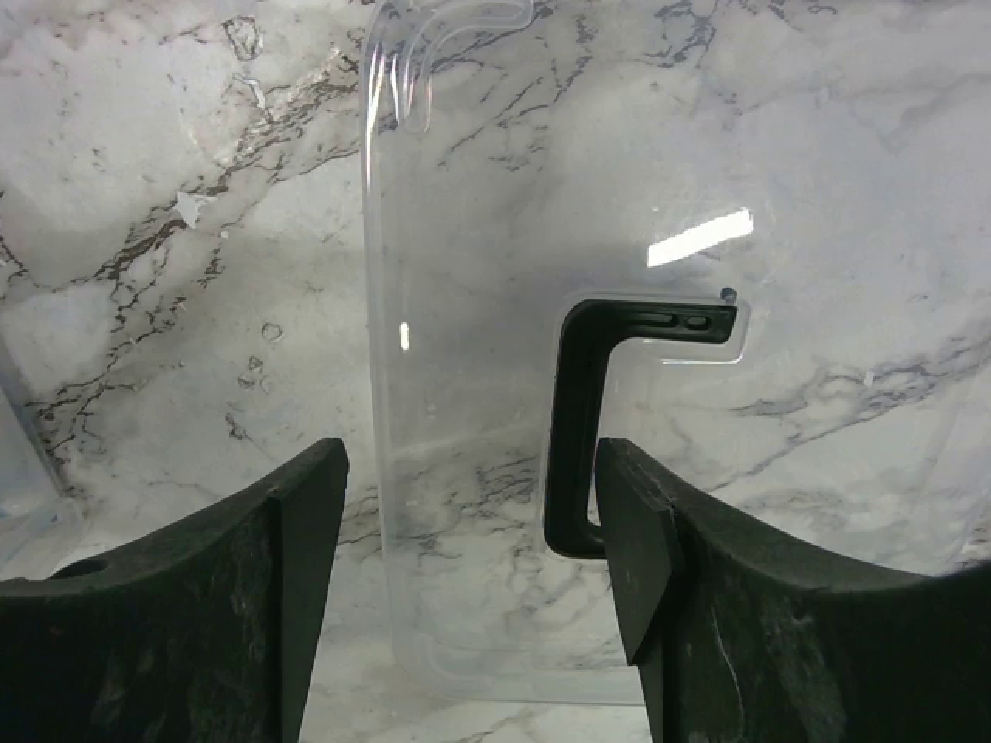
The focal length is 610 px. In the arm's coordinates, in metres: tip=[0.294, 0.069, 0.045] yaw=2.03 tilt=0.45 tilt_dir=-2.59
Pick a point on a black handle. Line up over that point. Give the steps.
Black handle: pixel (581, 432)
Where the gripper would land: (478, 392)
Offset right in the picture ≈ 0.030 m
Offset up in the picture ≈ -0.011 m
Picture right, in the arm's axes = (cos(yaw), sin(yaw)) = (cos(2.03), sin(2.03)) = (-0.443, 0.896)
Picture up, in the arm's axes = (-sin(yaw), cos(yaw)) = (-0.896, -0.443)
Move = offset right × picture right + offset up × picture up = 0.030 × (-0.443, 0.896) + (-0.011) × (-0.896, -0.443) = (-0.003, 0.032) m
New position = tip + move = (0.294, 0.069) + (-0.003, 0.032) = (0.291, 0.101) m
Distance to move = √((-0.003)² + 0.032²) = 0.032 m
Lined up to begin with (within 0.02 m)? 0.032 ≥ 0.02, so no
